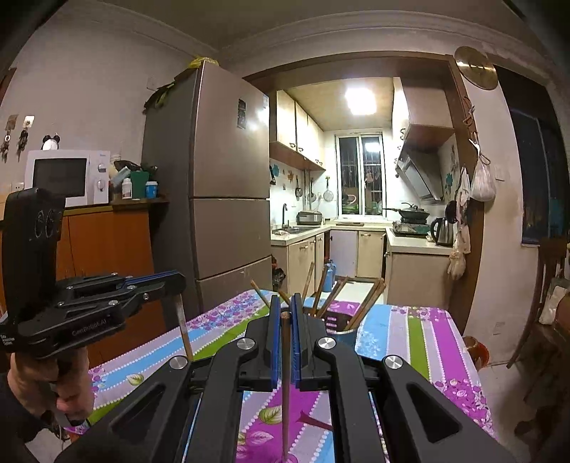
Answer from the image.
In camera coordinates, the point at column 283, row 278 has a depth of 69.6 inches.
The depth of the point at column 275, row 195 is 104.4 inches.
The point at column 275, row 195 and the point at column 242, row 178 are 63.3 inches apart.
